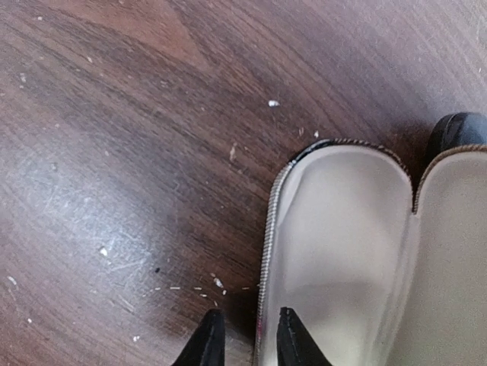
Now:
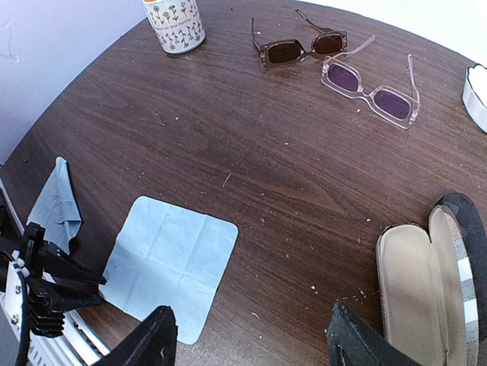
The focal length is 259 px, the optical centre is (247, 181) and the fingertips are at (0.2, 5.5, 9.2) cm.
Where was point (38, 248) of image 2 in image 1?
out of view
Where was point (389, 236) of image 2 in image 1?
[320, 164]
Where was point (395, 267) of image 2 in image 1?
[312, 245]
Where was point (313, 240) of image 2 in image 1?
[115, 135]
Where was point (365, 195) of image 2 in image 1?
[280, 40]
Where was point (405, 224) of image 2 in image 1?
[365, 146]
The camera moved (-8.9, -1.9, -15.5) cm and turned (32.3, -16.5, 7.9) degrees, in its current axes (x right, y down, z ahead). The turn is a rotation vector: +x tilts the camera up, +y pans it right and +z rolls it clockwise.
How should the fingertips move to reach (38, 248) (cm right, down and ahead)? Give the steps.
In image 1: out of view, so can't triangulate
Estimated depth: about 19.2 cm
Right of the camera: about -20.7 cm
Down from the camera: about 6.7 cm
From the fingertips = (right, down, depth) - fingertips = (-20.7, 6.7, 19.2) - (0.2, 5.5, 9.2) = (-20.9, 1.2, 10.0) cm
Between the fingers? no
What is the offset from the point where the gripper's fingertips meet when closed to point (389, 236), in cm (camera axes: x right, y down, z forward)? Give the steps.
In image 1: (320, 164)
Lens distortion: too large to triangulate
Estimated depth: about 22.0 cm
Right of the camera: about 13.8 cm
Down from the camera: about 5.3 cm
From the fingertips = (right, down, depth) - fingertips = (13.8, 5.3, 22.0) - (0.2, 5.5, 9.2) = (13.6, -0.2, 12.8) cm
Between the fingers? no
